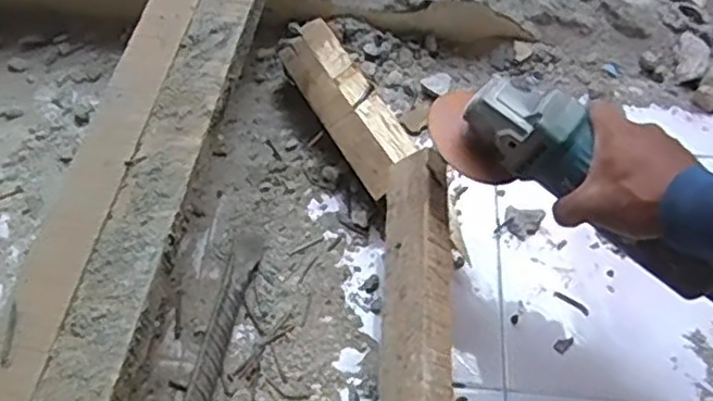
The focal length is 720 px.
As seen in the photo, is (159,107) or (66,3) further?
(66,3)

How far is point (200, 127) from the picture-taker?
621 mm

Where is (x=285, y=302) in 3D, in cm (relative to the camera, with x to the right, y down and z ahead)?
(-6.9, 9.9, 69.3)

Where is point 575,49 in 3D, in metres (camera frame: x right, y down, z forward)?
(0.266, -0.184, 0.881)

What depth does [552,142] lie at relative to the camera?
0.56 meters

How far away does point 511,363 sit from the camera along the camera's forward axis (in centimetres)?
67.1

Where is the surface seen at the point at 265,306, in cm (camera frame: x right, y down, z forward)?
(-8.7, 10.3, 68.8)

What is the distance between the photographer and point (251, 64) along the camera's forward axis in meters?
0.86

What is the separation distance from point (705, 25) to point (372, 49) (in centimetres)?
41.6

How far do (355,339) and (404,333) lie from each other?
0.357ft

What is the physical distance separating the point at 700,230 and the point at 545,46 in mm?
427

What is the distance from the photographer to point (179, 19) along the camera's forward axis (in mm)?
683

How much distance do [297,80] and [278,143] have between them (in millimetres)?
73

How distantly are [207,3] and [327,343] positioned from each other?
34.8cm

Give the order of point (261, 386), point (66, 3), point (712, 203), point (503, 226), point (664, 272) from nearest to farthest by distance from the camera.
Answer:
1. point (712, 203)
2. point (664, 272)
3. point (261, 386)
4. point (503, 226)
5. point (66, 3)

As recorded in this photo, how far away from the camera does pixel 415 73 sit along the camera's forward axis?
2.824ft

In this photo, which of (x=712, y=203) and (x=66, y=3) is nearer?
(x=712, y=203)

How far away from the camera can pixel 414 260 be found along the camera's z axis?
0.60 meters

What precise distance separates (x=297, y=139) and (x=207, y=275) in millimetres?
193

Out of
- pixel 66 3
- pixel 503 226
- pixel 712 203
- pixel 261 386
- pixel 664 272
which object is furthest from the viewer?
pixel 66 3

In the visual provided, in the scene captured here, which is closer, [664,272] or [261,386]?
[664,272]

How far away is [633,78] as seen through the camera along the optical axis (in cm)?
87.8

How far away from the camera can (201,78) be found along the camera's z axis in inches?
25.48
